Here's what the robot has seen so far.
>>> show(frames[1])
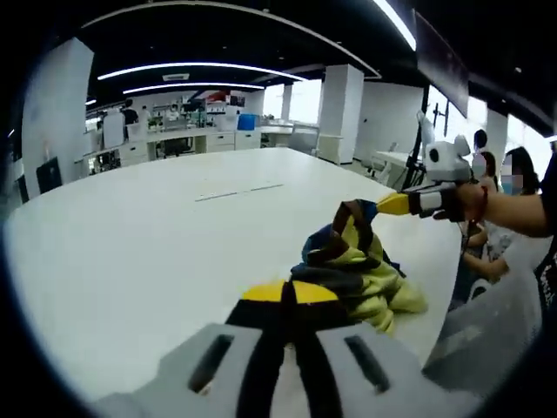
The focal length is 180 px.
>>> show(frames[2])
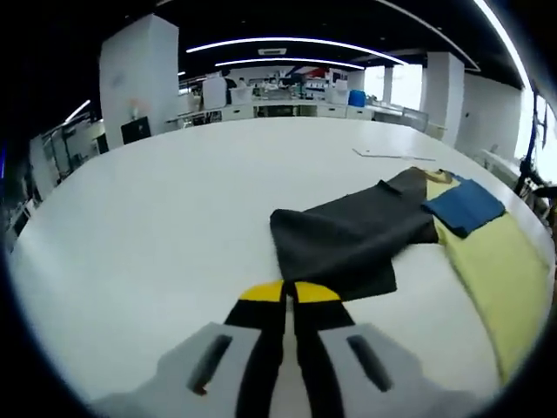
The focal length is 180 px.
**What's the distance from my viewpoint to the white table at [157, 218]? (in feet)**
around 0.7 feet

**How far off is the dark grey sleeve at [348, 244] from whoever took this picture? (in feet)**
around 0.5 feet

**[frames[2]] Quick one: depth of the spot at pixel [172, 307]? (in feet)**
around 0.4 feet

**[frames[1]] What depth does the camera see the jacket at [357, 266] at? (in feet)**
around 0.6 feet

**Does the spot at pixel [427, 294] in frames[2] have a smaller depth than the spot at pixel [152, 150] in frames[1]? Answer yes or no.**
yes

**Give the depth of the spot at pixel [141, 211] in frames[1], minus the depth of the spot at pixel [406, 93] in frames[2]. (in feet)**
-12.0 feet

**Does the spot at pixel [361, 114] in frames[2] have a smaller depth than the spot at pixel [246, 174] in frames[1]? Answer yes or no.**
no

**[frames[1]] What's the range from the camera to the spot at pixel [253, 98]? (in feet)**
around 20.1 feet

